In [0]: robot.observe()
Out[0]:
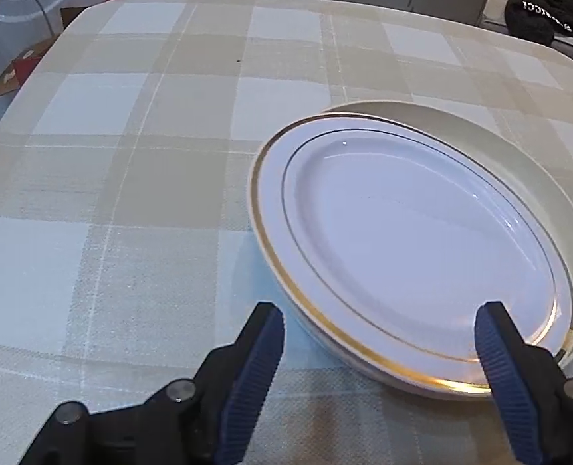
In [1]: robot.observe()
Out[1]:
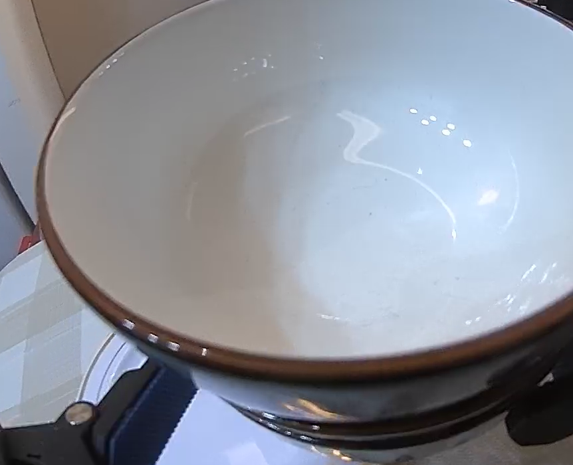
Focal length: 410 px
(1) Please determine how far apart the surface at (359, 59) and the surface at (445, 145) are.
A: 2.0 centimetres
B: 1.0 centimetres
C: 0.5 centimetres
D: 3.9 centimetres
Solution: D: 3.9 centimetres
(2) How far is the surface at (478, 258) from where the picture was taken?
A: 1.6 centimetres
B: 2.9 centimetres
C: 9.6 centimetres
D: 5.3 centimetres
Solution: C: 9.6 centimetres
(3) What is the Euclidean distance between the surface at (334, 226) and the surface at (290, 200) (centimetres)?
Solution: 1.5 centimetres
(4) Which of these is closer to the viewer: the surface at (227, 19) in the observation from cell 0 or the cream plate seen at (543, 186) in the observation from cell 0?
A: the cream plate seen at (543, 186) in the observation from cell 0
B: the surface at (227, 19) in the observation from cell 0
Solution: A: the cream plate seen at (543, 186) in the observation from cell 0
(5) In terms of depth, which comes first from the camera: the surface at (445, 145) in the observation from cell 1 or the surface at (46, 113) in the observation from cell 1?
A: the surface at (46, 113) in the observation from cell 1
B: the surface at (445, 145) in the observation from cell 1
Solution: B: the surface at (445, 145) in the observation from cell 1
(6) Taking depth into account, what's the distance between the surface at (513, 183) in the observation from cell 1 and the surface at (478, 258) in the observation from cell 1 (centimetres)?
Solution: 2.3 centimetres
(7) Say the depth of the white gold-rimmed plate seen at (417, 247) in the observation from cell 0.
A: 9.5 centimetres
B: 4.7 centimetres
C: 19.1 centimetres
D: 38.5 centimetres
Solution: C: 19.1 centimetres
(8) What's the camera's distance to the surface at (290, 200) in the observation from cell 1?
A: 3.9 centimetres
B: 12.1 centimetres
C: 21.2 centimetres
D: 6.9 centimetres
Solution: B: 12.1 centimetres
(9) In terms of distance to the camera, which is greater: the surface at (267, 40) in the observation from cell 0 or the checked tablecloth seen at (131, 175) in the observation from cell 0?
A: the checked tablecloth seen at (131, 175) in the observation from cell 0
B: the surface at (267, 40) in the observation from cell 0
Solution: B: the surface at (267, 40) in the observation from cell 0
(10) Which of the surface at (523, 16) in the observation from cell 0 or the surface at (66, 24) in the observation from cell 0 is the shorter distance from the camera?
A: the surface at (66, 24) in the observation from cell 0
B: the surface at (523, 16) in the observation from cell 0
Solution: B: the surface at (523, 16) in the observation from cell 0
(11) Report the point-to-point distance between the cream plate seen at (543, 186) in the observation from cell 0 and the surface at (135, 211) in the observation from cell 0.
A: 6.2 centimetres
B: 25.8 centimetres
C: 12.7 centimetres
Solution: B: 25.8 centimetres
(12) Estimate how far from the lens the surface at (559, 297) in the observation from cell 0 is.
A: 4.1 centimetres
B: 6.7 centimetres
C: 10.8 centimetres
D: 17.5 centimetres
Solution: D: 17.5 centimetres
